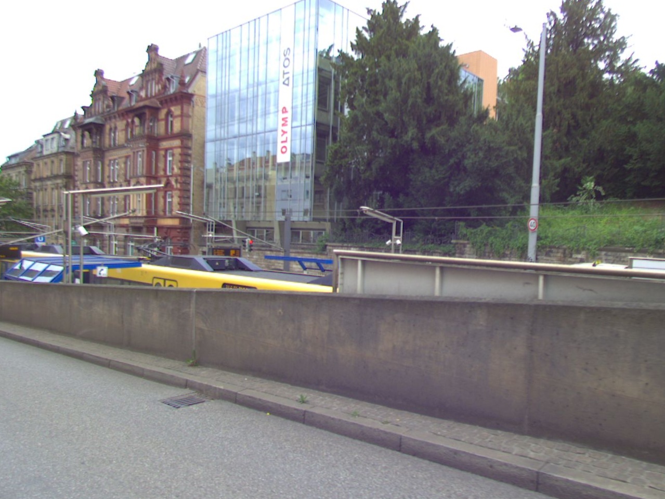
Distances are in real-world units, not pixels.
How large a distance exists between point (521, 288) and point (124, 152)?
189 ft

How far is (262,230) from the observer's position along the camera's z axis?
47200mm

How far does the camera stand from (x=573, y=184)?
1207 inches

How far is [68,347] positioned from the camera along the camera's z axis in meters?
9.69

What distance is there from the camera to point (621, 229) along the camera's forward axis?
22179 mm

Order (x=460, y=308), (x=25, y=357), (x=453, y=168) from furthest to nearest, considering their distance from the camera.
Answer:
(x=453, y=168) → (x=25, y=357) → (x=460, y=308)

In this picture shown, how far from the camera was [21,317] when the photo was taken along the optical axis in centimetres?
1326

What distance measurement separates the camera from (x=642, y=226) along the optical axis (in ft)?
67.5

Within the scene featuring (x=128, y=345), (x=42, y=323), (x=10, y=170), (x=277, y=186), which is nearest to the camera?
(x=128, y=345)

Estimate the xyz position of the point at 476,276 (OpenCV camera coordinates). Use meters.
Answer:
(1.31, 0.24, 4.60)

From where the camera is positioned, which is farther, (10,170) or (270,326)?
(10,170)

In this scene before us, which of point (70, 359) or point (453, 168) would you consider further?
point (453, 168)

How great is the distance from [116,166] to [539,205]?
4406 centimetres

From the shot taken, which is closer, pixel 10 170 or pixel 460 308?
pixel 460 308

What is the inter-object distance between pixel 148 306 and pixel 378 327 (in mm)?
4717

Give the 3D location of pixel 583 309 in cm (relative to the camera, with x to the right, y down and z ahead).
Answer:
(184, 43, 364)

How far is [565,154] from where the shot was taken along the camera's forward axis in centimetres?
3055

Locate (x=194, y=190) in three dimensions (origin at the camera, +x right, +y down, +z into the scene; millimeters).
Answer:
(-12413, -5179, 48730)

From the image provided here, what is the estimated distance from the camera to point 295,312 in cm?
591

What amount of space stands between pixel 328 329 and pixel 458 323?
5.33ft

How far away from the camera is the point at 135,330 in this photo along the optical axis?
8695 mm

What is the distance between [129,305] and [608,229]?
805 inches

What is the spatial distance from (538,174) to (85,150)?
2068 inches
